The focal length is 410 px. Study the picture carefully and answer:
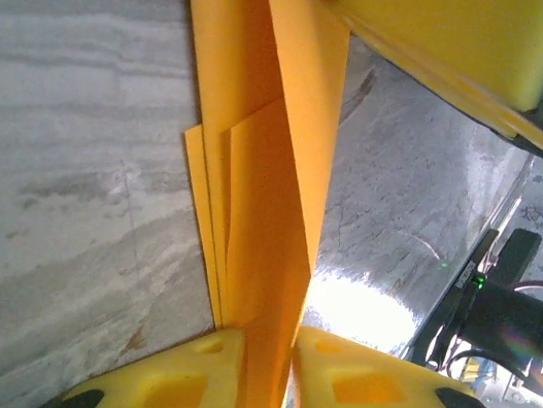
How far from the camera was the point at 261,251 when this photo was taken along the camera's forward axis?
86 mm

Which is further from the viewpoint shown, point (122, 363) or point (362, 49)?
point (362, 49)

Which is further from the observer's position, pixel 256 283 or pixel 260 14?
pixel 256 283

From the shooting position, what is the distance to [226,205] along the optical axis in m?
0.078

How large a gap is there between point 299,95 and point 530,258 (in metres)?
0.596

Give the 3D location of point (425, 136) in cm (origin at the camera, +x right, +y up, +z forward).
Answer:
(6.2, 2.7, 16.4)

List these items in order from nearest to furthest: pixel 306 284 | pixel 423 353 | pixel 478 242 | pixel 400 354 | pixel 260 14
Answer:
pixel 260 14 → pixel 306 284 → pixel 400 354 → pixel 423 353 → pixel 478 242

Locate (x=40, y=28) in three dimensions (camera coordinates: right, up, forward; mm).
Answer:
(-26, 20, 44)

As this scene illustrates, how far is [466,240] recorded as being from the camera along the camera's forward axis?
33.8 cm

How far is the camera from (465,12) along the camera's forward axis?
0.189 ft

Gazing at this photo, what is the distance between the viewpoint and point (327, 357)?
0.244ft

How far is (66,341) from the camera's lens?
0.061m

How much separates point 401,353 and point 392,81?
21.9 centimetres

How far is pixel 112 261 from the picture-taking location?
0.063m

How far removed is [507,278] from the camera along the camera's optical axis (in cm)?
51.6

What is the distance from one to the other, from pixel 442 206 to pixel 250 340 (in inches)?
6.81

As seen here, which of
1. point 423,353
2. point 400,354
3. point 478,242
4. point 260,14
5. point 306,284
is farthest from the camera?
point 478,242

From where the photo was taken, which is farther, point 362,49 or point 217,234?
point 362,49

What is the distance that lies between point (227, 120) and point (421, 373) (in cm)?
5.4

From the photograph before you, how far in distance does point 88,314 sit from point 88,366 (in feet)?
0.034

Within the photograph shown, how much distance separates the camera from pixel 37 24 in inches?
1.73

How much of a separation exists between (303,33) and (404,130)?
0.264 feet

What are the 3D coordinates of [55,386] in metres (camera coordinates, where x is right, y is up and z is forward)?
(-0.034, -0.029, 0.062)
